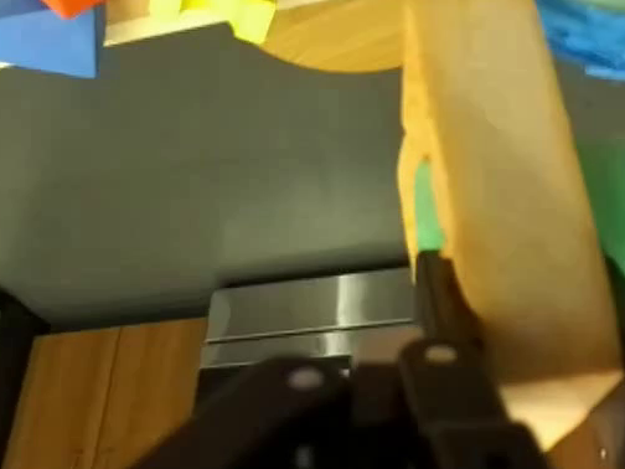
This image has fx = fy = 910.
Out of point x=247, y=385 and the tan block located at x=502, y=143, which is closer in?
=> Depth-wise, of point x=247, y=385 and the tan block located at x=502, y=143, the nearer is point x=247, y=385.
Out of point x=344, y=338 and point x=490, y=41, which is closer in?
=> Depth-wise, of point x=344, y=338 and point x=490, y=41, the nearer is point x=490, y=41.
Out of point x=531, y=326 and point x=222, y=362, which is closer in?
=> Depth-wise, of point x=531, y=326 and point x=222, y=362, the nearer is point x=531, y=326.
